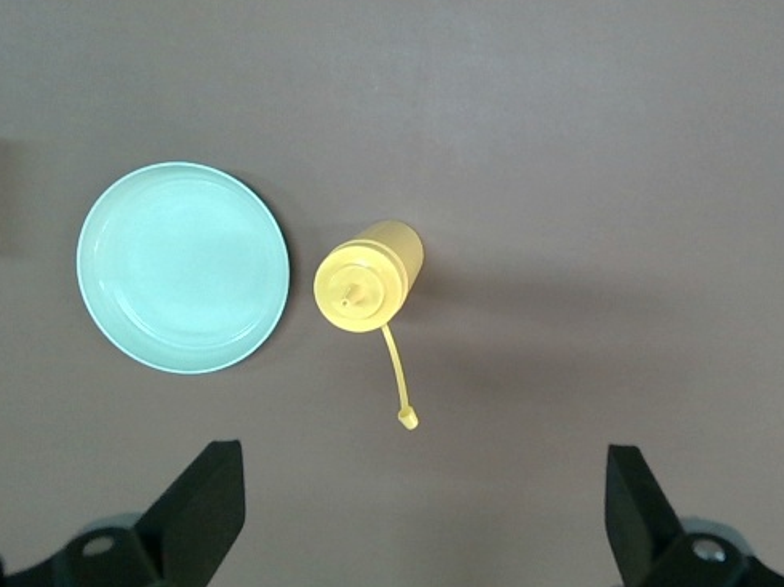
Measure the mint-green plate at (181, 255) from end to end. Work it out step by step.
True size: about 19.6 cm
Opposite edges: (77, 268), (288, 268)
Size in pixels = 288 - 77 = 211 px
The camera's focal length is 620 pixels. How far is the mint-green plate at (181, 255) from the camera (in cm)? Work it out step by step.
Depth = focal length * true size / size in pixels = 620 * 19.6 / 211 = 57.6 cm
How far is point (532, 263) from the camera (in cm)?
58.8
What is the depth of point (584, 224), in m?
0.584
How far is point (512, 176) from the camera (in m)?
0.580
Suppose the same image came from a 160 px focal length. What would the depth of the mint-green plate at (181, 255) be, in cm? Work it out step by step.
Depth = focal length * true size / size in pixels = 160 * 19.6 / 211 = 14.9 cm
